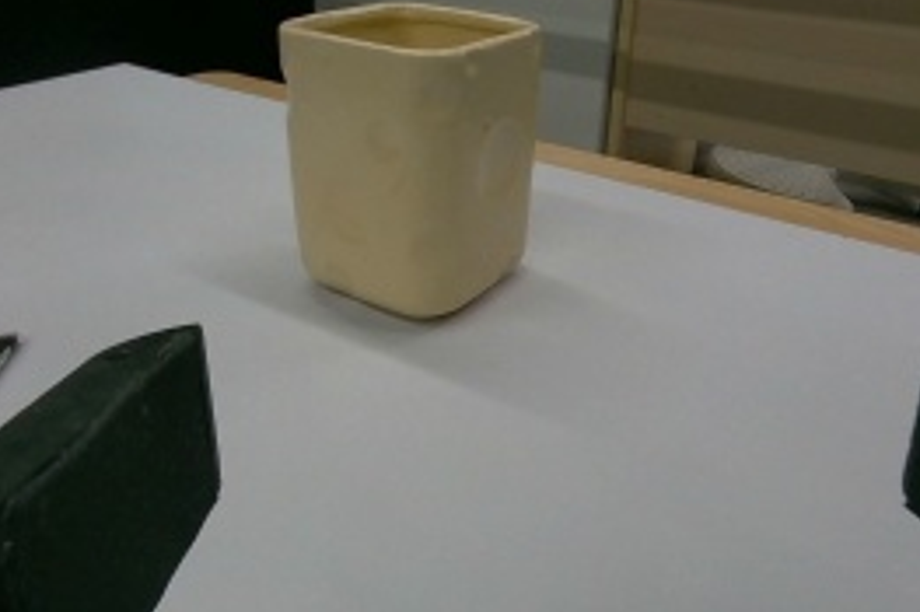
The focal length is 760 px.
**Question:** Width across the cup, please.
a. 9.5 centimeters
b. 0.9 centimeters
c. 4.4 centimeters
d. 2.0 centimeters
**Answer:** a

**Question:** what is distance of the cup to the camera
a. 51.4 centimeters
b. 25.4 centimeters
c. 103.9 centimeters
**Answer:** b

